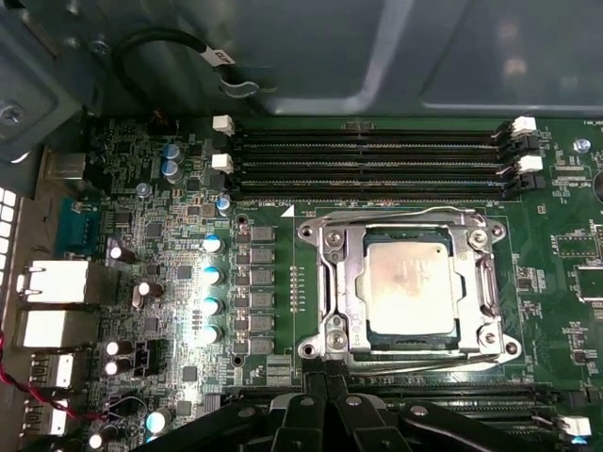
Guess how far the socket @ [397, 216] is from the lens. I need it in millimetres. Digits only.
184

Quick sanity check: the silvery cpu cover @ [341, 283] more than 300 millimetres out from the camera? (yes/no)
no

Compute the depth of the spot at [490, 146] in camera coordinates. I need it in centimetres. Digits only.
19.2

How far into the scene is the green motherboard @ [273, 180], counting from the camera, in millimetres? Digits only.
188

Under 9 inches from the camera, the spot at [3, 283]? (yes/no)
yes

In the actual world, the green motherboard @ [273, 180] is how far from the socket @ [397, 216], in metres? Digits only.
0.064

